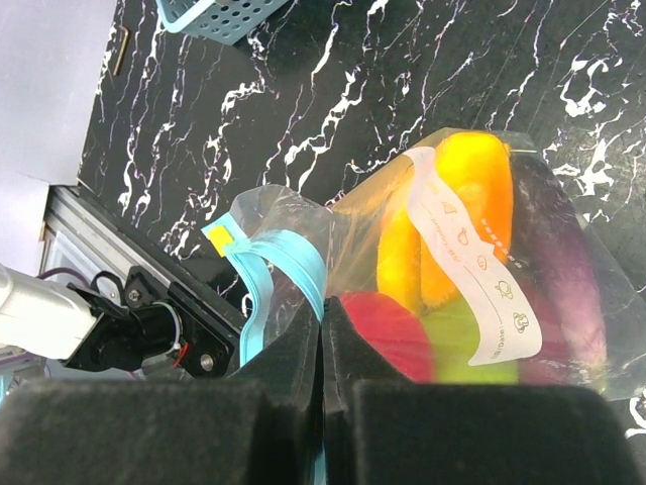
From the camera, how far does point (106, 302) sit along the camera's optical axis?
452 millimetres

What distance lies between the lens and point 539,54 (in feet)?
1.061

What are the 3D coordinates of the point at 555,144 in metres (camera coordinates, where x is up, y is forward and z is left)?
(0.072, 0.321, -0.172)

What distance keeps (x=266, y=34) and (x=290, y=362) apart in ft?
1.444

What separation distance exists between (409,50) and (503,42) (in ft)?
0.253

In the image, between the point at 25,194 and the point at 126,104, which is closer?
the point at 126,104

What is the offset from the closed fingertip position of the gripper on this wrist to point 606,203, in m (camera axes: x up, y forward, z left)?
(0.048, 0.157, -0.201)

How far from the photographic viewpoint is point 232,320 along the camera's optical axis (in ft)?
1.649

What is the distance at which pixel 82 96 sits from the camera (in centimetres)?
62.7

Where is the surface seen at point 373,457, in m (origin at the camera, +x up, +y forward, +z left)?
(-0.015, 0.031, -0.004)

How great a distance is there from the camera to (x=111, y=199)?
61.4cm

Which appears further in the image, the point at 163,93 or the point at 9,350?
the point at 9,350

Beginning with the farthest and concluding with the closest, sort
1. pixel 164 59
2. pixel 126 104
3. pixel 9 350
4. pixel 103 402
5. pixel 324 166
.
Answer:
1. pixel 9 350
2. pixel 126 104
3. pixel 164 59
4. pixel 324 166
5. pixel 103 402

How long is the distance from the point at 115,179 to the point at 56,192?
0.158 metres

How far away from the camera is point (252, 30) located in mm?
464

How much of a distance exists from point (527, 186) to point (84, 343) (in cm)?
41.8

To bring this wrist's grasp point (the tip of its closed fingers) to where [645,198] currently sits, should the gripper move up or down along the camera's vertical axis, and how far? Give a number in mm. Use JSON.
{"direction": "up", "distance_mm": 51}

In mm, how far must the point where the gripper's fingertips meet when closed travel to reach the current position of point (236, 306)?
367

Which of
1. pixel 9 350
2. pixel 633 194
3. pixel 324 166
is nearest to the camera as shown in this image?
pixel 633 194

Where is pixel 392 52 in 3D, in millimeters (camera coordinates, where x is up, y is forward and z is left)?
(167, 384, -61)

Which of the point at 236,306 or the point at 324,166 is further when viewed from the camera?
the point at 236,306

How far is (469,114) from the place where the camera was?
0.352 m

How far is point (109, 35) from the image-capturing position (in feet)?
1.961

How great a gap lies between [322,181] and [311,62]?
4.61 inches

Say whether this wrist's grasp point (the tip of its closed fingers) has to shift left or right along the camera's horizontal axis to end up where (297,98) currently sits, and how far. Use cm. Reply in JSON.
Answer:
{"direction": "left", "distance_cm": 2.5}

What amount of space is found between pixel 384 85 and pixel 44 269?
0.645 metres

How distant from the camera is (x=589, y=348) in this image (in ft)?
0.967
